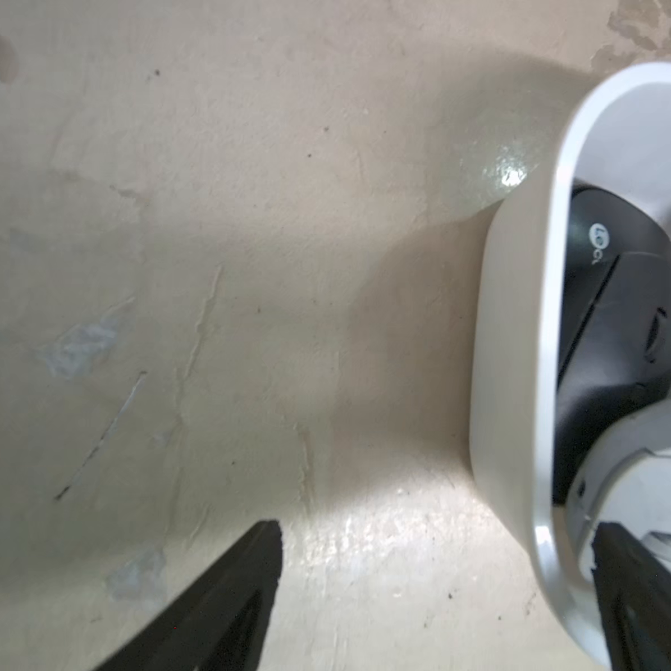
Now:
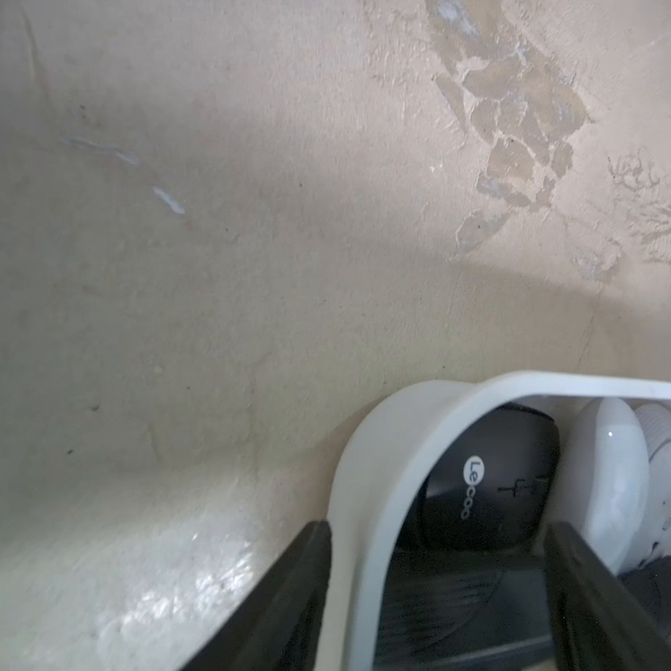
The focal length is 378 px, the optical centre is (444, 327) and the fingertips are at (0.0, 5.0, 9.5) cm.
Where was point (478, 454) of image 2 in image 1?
[601, 223]
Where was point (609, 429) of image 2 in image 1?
out of view
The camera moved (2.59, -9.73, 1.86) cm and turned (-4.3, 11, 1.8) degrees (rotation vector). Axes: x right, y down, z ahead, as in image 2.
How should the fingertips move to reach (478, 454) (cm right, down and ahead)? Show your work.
Same point in image 1: (601, 223)
Lens distortion: small
With the camera's turn undone = (601, 223) rotated by (4.3, -11, -1.8) degrees = (520, 195)
Disparity in y = 195 − 454 = -259 px
Pixels from centre = 195 − 327 = -132 px
Depth = (focal length × move down − pixels from centre × move ahead) / disparity = (378 × (-9.73) − (-132) × 1.86) / (-259) = (-3677.94 − (-245.52)) / (-259) = -3432.42 / (-259) = 13.3 cm
Right of the camera ≈ 1.2 cm
Down from the camera ≈ 4.2 cm
From the fingertips = (right, down, depth) − fingertips = (1.2, 4.2, 13.3) − (0.0, 5.0, 9.5) = (1.2, -0.8, 3.8) cm
Between the fingers? no
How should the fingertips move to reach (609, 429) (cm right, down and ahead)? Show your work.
Same point in image 1: out of view, so can't triangulate
Estimated depth ≈ 16.3 cm
Right of the camera ≈ 7.2 cm
Down from the camera ≈ 4.1 cm
From the fingertips = (right, down, depth) − fingertips = (7.2, 4.1, 16.3) − (0.0, 5.0, 9.5) = (7.2, -0.9, 6.8) cm
Between the fingers? no
